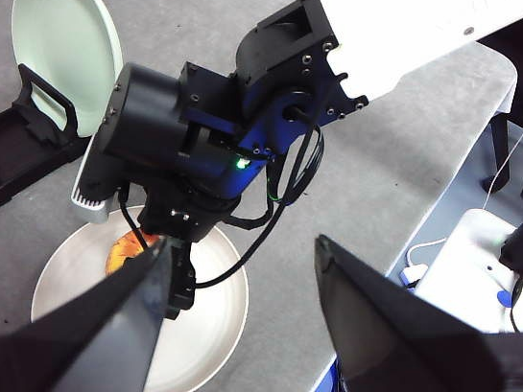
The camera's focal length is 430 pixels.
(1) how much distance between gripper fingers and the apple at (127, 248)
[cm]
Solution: 32.8cm in a straight line.
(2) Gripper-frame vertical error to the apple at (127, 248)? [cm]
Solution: Move the gripper 16.1cm down.
